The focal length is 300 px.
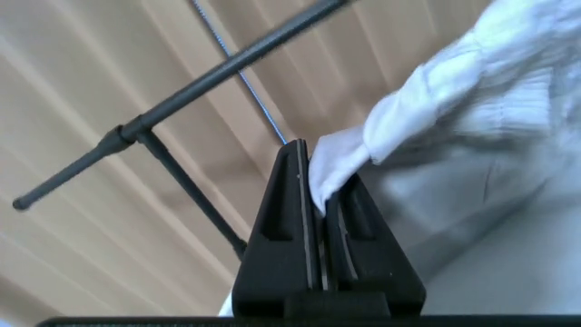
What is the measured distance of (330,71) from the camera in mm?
581

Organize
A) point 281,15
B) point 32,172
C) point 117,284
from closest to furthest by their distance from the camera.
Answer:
point 281,15 → point 32,172 → point 117,284

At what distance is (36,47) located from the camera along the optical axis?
0.551 m

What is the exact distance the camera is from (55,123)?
636mm

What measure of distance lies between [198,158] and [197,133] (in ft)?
0.225

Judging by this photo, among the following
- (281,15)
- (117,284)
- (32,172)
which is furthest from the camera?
(117,284)

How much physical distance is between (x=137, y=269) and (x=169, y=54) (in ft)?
2.399

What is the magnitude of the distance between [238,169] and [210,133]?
0.360ft

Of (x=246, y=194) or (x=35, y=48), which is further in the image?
(x=246, y=194)

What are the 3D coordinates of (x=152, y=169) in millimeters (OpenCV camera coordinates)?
(-337, 15, 727)

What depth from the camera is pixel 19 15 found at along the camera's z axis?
52.8 centimetres

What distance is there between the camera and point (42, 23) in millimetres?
526

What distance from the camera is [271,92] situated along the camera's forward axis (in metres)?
0.593

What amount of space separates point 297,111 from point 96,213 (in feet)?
2.085

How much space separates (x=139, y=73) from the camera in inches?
22.86

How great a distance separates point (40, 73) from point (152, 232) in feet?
1.563

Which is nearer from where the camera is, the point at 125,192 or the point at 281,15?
the point at 281,15

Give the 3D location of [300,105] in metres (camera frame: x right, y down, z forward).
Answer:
(0.023, -0.117, 0.606)

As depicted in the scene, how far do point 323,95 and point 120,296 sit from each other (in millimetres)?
1007

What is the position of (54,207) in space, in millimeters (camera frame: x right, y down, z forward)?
(-651, 124, 809)

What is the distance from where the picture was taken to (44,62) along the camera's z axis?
0.564 m

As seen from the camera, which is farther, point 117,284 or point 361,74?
point 117,284

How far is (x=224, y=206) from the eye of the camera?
2.563ft
